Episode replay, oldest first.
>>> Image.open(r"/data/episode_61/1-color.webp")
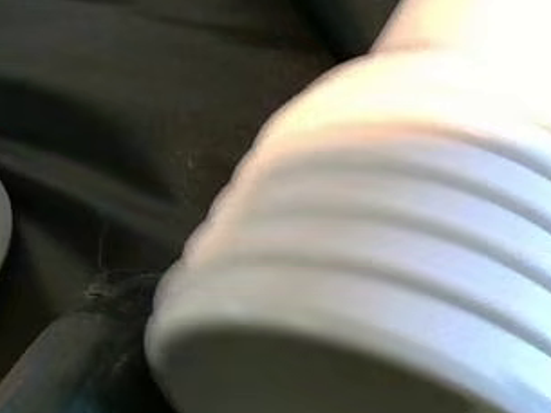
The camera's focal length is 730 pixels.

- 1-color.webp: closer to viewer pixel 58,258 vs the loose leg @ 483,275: loose leg @ 483,275
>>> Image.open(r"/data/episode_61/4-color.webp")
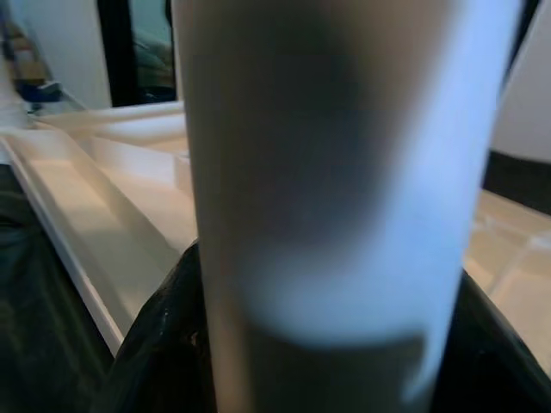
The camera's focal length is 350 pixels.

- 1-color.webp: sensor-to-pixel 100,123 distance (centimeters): 13.8
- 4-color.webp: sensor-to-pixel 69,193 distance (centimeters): 28.4
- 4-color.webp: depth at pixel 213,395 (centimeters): 6.7
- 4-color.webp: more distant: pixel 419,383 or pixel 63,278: pixel 63,278
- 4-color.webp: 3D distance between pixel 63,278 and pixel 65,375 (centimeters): 6.8
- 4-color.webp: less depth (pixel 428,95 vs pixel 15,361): pixel 428,95
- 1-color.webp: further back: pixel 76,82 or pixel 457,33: pixel 76,82
